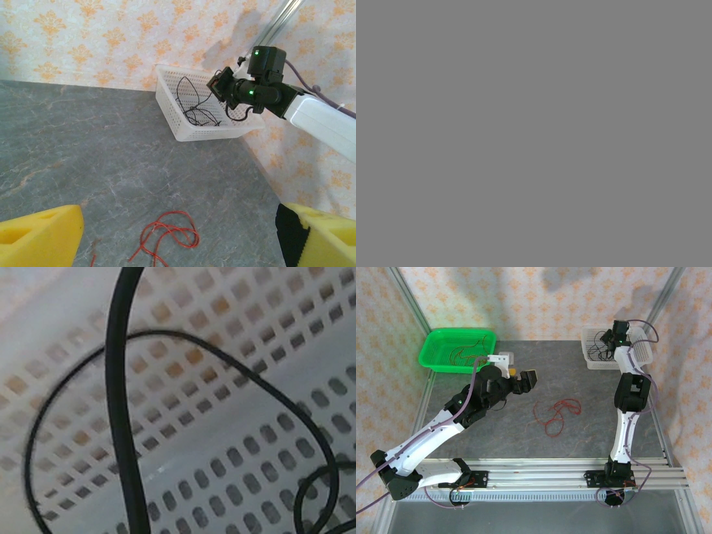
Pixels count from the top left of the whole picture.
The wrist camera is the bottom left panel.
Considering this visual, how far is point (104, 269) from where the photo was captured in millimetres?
185

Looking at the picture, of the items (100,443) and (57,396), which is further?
(100,443)

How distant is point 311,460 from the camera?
0.736 feet

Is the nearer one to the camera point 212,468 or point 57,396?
point 57,396

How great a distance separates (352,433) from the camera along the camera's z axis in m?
0.222

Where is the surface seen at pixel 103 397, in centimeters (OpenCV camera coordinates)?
(-3.3, -0.1, 22.0)

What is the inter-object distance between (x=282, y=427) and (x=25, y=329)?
0.121 metres

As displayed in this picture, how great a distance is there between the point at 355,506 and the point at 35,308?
0.149m

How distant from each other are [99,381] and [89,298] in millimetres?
40

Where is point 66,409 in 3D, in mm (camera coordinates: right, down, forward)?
(-48, 4, 216)

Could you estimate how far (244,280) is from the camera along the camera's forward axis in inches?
8.20

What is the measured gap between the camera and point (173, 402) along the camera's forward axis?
237 mm

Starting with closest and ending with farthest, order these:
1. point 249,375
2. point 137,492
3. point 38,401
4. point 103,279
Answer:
point 137,492 < point 103,279 < point 38,401 < point 249,375

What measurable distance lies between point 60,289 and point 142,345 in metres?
0.041

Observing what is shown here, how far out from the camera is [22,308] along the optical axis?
0.622 ft

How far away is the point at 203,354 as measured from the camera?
0.224 meters

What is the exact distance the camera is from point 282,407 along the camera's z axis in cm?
23.8
